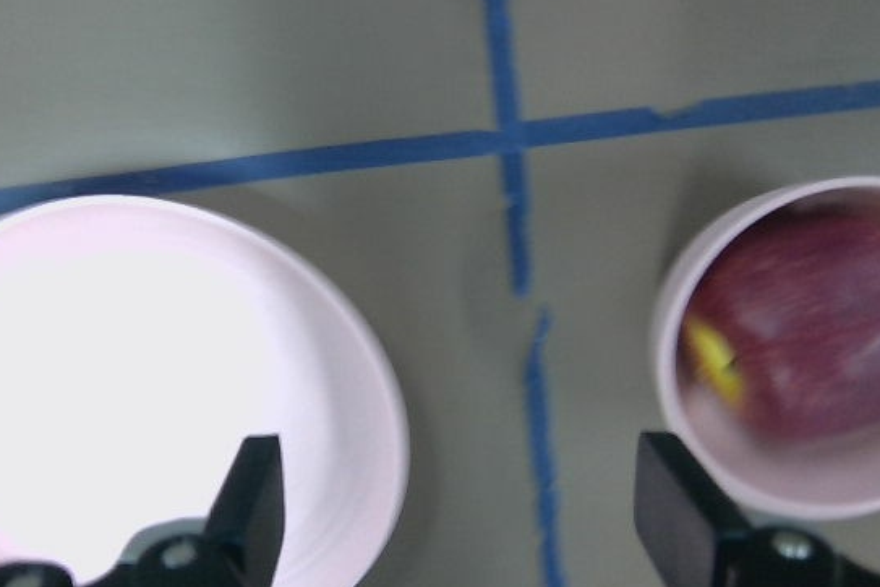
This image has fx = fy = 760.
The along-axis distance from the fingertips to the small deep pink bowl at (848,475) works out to 0.11 m.
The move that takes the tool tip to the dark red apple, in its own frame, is 0.11 m right, 0.01 m up and 0.09 m forward.
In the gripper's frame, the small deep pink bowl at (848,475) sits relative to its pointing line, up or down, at 0.05 m down.
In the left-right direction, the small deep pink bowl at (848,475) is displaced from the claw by 0.15 m right.
